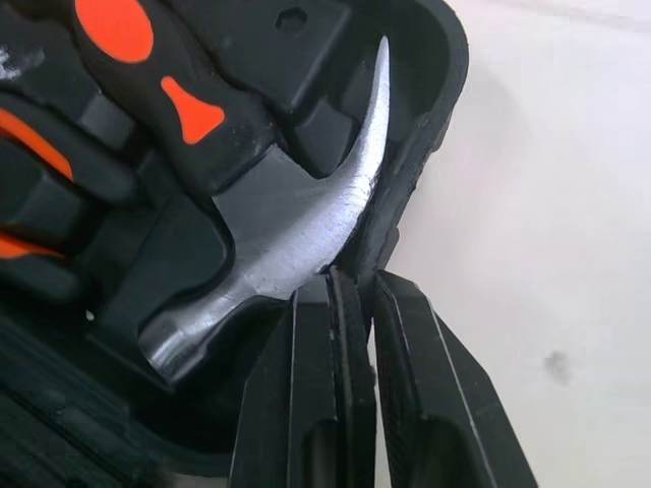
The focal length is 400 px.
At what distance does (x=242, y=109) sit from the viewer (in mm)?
116

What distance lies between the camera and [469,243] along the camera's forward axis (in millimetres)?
129

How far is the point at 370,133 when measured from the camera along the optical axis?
0.11 metres

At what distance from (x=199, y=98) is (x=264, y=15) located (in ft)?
0.11

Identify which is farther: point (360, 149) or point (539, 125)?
point (539, 125)

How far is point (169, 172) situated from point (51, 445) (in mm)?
79

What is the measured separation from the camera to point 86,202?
4.75 inches

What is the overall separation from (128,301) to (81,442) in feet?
0.12

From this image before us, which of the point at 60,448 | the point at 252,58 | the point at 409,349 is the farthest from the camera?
the point at 252,58

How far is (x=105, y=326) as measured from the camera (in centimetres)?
11.8

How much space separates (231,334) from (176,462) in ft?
0.10

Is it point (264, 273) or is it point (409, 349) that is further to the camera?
point (264, 273)

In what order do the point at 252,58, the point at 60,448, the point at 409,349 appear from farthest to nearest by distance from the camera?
the point at 252,58 → the point at 60,448 → the point at 409,349

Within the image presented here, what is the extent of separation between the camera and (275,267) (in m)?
0.10

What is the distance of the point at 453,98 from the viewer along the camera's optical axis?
0.11 m

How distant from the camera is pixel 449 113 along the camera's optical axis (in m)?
0.11

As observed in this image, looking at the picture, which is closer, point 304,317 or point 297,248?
point 304,317

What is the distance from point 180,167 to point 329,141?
0.146 feet

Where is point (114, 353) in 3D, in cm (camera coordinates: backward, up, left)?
(-11.4, -3.1, 6.1)

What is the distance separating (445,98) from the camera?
0.356 ft

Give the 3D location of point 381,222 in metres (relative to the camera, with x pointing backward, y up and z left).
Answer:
(-0.098, 0.006, -0.014)

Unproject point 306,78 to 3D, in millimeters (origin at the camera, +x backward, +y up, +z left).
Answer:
(-120, 51, 6)

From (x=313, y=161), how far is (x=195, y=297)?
0.172 ft
